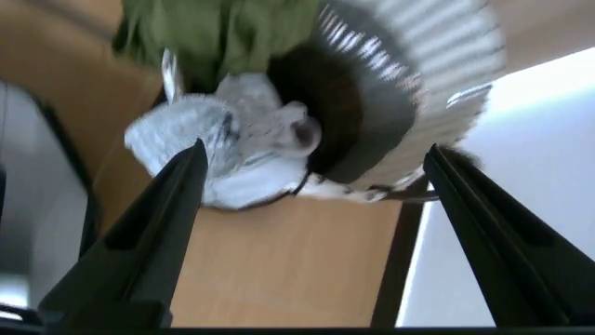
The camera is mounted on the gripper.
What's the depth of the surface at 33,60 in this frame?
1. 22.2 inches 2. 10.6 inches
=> 1. 22.2 inches
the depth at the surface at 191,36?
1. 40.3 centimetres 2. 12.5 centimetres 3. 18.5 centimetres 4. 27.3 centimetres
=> 4. 27.3 centimetres
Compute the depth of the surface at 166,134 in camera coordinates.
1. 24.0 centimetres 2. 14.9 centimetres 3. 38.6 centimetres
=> 1. 24.0 centimetres
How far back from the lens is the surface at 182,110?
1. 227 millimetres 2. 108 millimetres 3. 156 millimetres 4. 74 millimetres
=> 1. 227 millimetres
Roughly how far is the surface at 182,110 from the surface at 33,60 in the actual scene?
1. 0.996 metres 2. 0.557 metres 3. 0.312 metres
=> 2. 0.557 metres
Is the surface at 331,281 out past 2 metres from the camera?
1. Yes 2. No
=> 2. No
